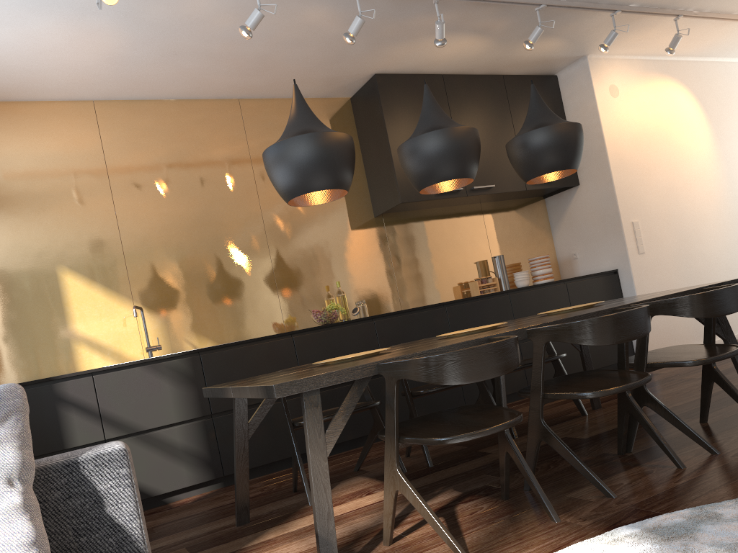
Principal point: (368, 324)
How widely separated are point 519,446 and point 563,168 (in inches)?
59.4

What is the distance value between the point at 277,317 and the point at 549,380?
8.72 feet

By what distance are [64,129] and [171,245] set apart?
1.05m

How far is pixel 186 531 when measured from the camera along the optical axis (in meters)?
3.12

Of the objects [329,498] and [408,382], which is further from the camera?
[408,382]

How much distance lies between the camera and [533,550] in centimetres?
202

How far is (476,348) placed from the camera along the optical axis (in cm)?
208

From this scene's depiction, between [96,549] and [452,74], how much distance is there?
4971 millimetres

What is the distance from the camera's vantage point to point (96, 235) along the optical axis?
4462 mm

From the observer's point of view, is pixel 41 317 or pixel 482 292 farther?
pixel 482 292

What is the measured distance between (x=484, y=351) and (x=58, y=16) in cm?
303

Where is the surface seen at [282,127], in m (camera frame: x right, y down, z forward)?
(-0.70, -1.60, 5.17)

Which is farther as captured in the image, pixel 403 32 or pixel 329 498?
pixel 403 32

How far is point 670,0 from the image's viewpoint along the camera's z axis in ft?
15.8

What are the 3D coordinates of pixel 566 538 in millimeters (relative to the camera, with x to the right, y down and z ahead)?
(639, 696, 2065)

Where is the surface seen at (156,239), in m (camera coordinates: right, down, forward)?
(-1.55, -0.62, 4.64)

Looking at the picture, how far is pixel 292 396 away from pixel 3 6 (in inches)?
106

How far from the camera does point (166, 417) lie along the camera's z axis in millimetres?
3879

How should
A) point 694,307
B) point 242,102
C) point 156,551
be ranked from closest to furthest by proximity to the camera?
point 694,307 → point 156,551 → point 242,102

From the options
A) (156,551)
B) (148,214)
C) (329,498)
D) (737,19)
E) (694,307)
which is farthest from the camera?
(737,19)

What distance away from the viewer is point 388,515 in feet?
7.56

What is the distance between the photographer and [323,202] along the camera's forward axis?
2968mm

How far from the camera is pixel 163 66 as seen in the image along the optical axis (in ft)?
13.9
